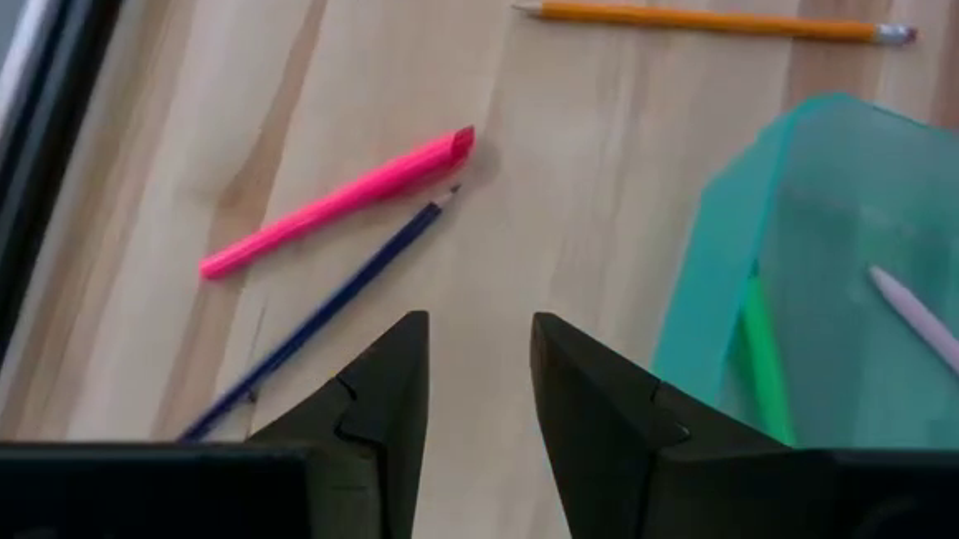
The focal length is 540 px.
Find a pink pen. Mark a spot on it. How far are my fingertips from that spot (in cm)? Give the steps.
Where the fingertips would meet: at (489, 339), depth ≈ 11.0 cm
Pink pen: at (442, 156), depth ≈ 23.9 cm
Forward = object depth − fingertip depth = 23.9 − 11.0 = 12.9 cm
Right of the fingertips ≈ -0.9 cm
Down from the fingertips ≈ -5.9 cm
Distance = √(forward² + right² + down²) = √(12.9² + (-0.9)² + (-5.9)²) = 14.2 cm
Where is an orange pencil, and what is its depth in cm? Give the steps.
Position in the image: (854, 32)
Edge pixels: (514, 7), (917, 36)
Size in pixels = √((917 − 514)² + (36 − 7)²) = 404 px
Actual size ≈ 19.5 cm
Depth = focal length × actual size / size in pixels = 540 × 19.5 / 404 = 26.1 cm
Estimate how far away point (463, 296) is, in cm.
24.1
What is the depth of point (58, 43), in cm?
24.5
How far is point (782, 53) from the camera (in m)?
0.256
